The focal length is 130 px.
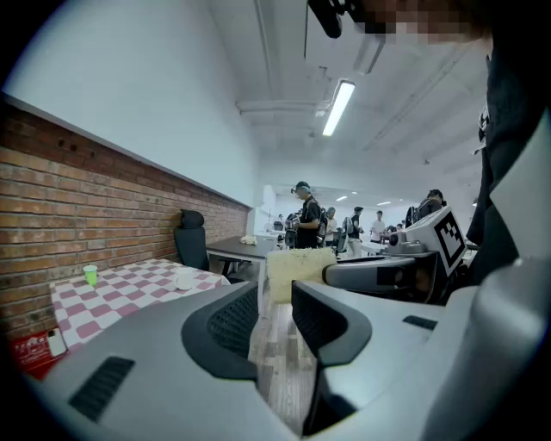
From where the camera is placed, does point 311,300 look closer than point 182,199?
Yes

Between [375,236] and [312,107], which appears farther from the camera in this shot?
[375,236]

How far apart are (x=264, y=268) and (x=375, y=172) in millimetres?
3793

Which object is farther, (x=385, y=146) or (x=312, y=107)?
(x=385, y=146)

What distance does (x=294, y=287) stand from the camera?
0.097m

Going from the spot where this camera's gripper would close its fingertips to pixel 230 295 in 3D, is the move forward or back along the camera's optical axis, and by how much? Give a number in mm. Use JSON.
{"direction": "back", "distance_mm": 38}

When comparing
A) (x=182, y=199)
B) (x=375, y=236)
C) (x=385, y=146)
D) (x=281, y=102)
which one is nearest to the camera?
(x=182, y=199)

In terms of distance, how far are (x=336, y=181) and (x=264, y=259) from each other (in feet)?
9.355

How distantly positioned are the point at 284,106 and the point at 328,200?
11.497 ft

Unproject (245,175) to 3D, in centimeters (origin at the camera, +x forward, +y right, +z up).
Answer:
(247.0, -57.3, 85.4)

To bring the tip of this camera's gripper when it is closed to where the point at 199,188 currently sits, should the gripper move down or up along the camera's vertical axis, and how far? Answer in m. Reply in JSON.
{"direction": "up", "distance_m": 0.399}

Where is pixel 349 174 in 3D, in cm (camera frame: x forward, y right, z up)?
(310.5, 197.1, 117.4)

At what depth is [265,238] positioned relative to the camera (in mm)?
3233

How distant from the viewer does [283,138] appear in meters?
2.856

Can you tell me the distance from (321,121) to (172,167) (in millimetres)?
2575

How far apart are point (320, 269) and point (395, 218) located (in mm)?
5884

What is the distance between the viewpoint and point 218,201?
1.801 meters

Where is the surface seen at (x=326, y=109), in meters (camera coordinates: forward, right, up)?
(1.550, 0.777, 1.634)

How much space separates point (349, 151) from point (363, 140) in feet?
1.709

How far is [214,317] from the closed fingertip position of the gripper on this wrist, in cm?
6.9

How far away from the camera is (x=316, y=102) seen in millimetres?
1426

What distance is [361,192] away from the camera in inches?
124.28

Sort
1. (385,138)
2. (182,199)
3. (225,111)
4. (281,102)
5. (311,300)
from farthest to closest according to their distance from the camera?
(385,138), (281,102), (225,111), (182,199), (311,300)

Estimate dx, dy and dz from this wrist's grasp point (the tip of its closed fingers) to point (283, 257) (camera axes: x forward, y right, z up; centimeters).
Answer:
(5.2, 0.3, 0.4)

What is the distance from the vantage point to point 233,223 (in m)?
2.479

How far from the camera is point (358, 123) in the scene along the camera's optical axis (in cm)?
201.6

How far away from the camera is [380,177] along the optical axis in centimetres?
299.0
